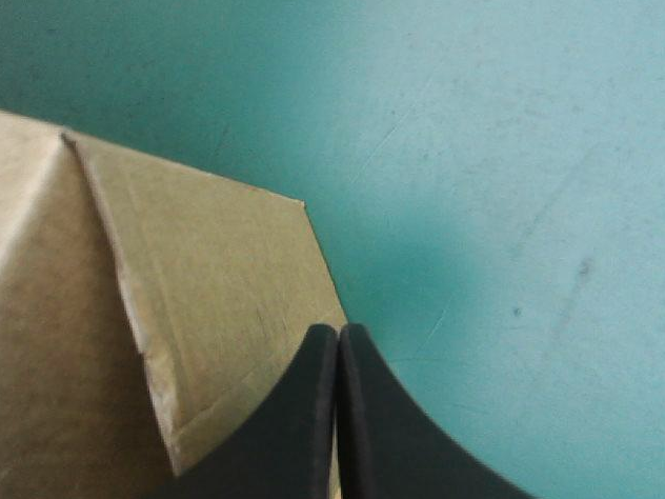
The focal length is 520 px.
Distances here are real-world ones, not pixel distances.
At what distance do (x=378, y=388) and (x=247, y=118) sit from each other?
0.208 m

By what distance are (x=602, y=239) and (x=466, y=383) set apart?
3.71 inches

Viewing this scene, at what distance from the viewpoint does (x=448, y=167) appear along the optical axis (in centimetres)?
25.5

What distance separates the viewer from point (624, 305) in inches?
9.72

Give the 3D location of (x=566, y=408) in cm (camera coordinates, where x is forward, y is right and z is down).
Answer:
(25.5, 11.2, 7.6)

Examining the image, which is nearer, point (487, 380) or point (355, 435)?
point (355, 435)

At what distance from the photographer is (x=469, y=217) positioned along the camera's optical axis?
25.5 centimetres

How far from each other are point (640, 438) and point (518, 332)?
0.239 feet

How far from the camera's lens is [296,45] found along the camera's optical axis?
26.3cm

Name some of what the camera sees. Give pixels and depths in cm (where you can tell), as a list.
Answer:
- teal-green cover (501,155): 25.1 cm
- box (206,260)

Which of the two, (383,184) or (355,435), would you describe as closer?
(355,435)

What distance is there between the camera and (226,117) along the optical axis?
0.272 m

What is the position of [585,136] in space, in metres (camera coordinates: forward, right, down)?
(0.244, 0.119, -0.053)

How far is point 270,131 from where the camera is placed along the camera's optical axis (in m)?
0.268

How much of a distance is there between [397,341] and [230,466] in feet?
0.671

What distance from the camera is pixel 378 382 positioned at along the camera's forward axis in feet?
0.305

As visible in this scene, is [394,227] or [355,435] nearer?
[355,435]

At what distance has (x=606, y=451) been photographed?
0.253 m
